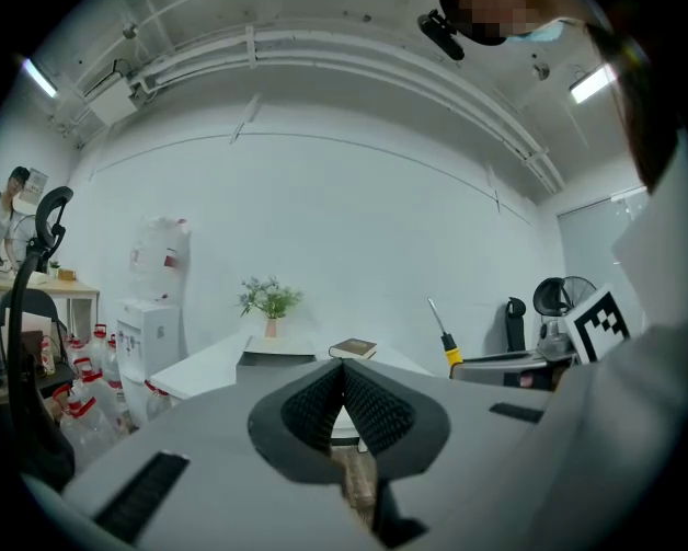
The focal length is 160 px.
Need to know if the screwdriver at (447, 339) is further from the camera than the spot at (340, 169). No
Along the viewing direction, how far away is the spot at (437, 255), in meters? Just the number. 1.113
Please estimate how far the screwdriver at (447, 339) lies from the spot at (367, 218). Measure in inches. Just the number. 38.6
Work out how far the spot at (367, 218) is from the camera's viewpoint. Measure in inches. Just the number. 41.1
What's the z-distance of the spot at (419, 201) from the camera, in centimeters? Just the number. 113.6
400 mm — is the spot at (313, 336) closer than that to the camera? No
